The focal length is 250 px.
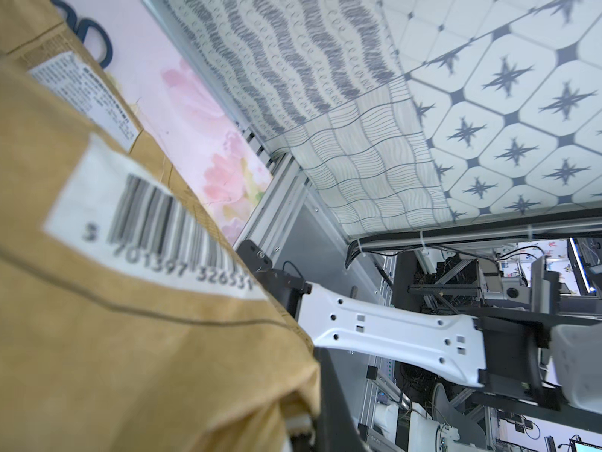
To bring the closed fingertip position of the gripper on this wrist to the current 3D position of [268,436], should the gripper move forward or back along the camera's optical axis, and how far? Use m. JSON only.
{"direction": "back", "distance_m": 0.035}

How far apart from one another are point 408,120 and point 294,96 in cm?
19.7

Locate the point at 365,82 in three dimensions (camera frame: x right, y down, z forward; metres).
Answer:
(0.099, -0.207, 0.380)

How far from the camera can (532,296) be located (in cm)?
42.7

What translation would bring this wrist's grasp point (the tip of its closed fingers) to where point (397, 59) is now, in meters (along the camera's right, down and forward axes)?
(0.131, -0.265, 0.245)

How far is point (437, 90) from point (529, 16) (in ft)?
0.359

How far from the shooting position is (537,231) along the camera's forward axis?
420mm

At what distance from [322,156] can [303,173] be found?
0.068m

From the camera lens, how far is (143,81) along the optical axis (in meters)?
0.335

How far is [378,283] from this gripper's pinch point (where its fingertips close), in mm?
738

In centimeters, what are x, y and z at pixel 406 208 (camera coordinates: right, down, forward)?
(22.9, -3.6, 53.3)

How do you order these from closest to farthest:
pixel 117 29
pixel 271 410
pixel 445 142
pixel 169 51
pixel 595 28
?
pixel 271 410 < pixel 595 28 < pixel 117 29 < pixel 169 51 < pixel 445 142

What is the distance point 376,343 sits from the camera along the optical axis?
0.261 m

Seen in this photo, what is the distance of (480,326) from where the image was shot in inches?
10.25

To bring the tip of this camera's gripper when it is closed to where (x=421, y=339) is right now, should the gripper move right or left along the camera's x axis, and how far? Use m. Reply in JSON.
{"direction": "right", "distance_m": 0.121}

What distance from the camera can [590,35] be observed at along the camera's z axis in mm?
255

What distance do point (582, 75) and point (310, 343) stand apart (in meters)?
0.428

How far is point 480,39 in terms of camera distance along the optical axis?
0.958ft

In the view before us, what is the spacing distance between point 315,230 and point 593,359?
441mm

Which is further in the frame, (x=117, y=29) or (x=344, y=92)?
(x=344, y=92)

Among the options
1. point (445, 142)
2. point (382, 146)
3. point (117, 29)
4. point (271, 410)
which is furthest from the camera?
point (382, 146)

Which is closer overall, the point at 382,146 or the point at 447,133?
the point at 447,133

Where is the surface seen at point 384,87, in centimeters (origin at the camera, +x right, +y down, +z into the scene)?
(12.8, -19.6, 37.4)

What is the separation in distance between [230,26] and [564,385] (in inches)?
22.37

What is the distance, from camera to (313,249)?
0.559 metres

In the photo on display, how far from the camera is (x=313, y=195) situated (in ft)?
1.911

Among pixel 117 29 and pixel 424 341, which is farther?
pixel 117 29
